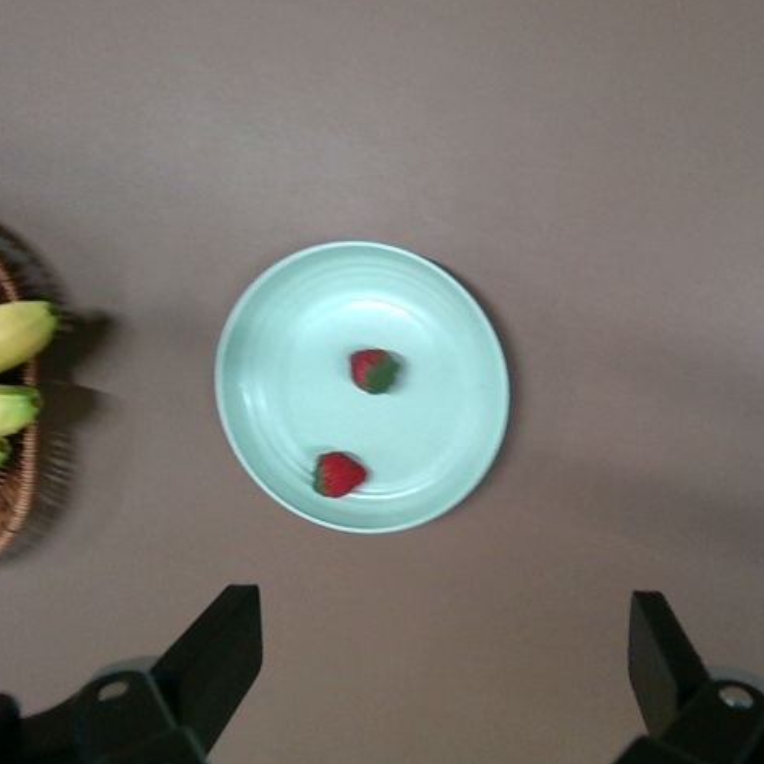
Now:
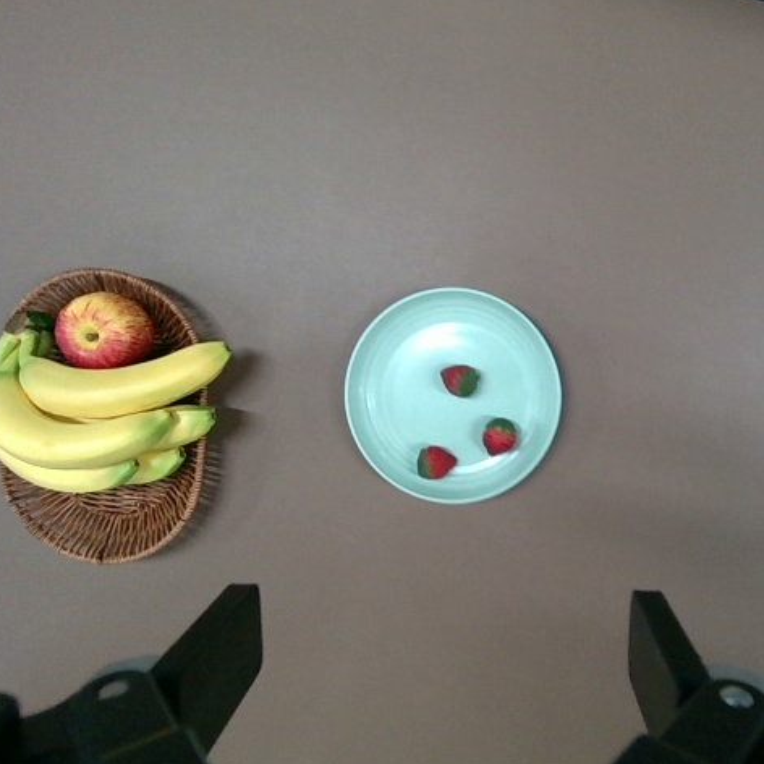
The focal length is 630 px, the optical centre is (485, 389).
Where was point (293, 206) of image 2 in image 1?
[155, 114]
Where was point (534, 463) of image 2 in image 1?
[471, 484]
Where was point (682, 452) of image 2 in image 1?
[670, 481]
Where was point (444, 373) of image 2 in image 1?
[352, 358]
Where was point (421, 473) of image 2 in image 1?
[319, 489]
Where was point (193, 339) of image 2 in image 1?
[12, 294]
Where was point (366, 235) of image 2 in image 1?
[254, 160]
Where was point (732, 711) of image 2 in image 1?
on the gripper
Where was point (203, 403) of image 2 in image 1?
[28, 383]
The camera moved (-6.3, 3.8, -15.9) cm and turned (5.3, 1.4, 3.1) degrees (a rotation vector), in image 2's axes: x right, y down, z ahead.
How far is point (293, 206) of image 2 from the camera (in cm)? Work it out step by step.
Match in image 1: (155, 114)
Lens distortion: small
Without the rotation = (155, 114) rotated by (-5.3, -1.4, -3.1) degrees = (134, 196)
Shift in x = 134 - 293 = -159 px
Pixels from centre = 134 - 485 = -351 px
Depth = (focal length * move right - pixels from centre * move ahead) / shift = (630 * (-6.3) - (-351) * (-15.9)) / (-159) = (-3969 - 5580.9) / (-159) = -9549.9 / (-159) = 60.1 cm
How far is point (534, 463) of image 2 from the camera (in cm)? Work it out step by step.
Match in image 1: (471, 484)
Lens distortion: small
Without the rotation = (471, 484) rotated by (-5.3, -1.4, -3.1) degrees = (462, 546)
Shift in y = 546 - 463 = 83 px
Pixels from centre = 546 - 389 = 157 px
Depth = (focal length * move down - pixels from centre * move ahead) / shift = (630 * 3.8 - 157 * (-15.9)) / 83 = (2394 - (-2496.3)) / 83 = 4890.3 / 83 = 58.9 cm
